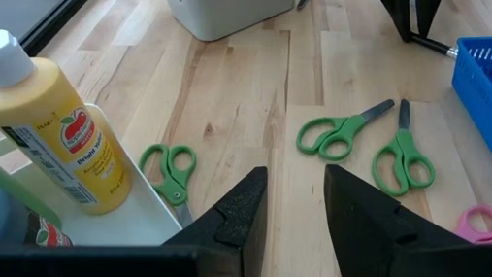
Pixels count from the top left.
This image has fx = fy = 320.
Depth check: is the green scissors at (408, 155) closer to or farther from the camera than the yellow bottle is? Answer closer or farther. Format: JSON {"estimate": "farther"}
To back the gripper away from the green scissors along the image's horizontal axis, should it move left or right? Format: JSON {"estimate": "left"}
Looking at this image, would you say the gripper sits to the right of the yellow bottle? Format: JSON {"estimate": true}
